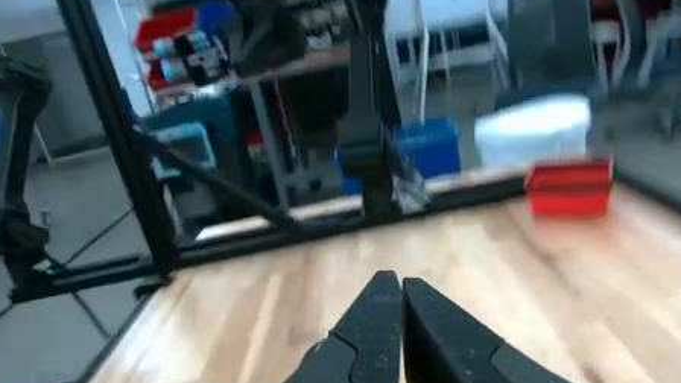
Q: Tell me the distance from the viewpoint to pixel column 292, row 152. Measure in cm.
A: About 309.1 centimetres.
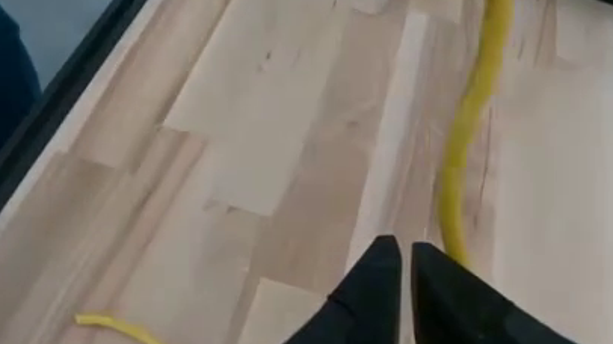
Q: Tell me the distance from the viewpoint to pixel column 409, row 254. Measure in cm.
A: About 27.8 centimetres.
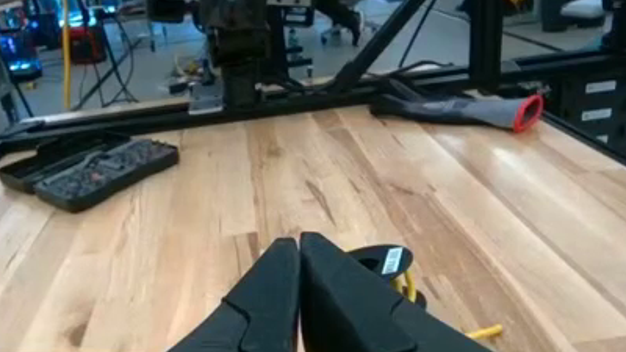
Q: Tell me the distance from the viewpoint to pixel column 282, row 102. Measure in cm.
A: About 76.3 centimetres.
